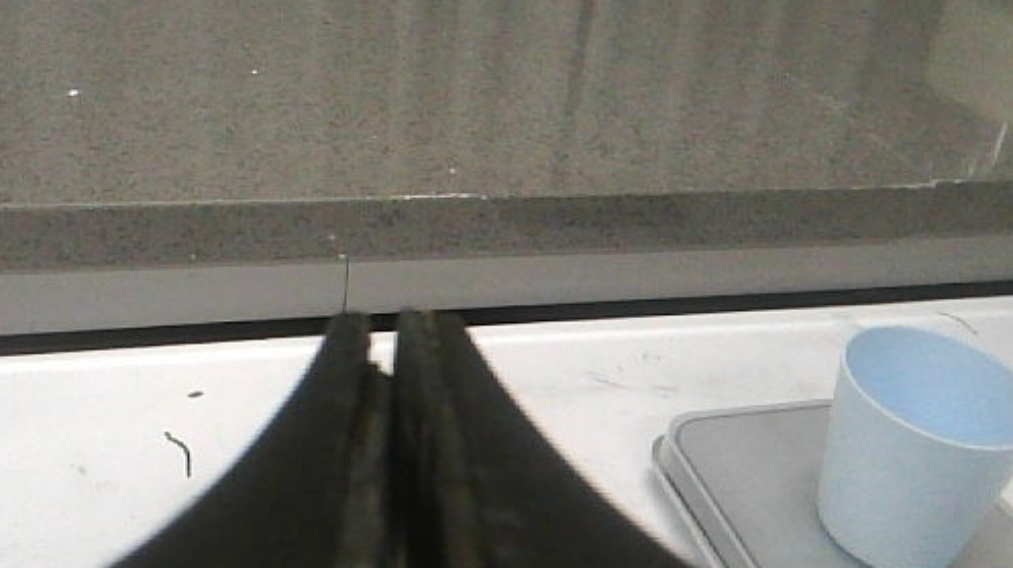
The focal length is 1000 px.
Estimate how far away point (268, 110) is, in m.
0.659
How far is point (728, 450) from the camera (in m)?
0.480
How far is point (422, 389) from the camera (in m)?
0.098
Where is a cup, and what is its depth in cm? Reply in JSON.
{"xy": [891, 436], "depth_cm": 38.6}
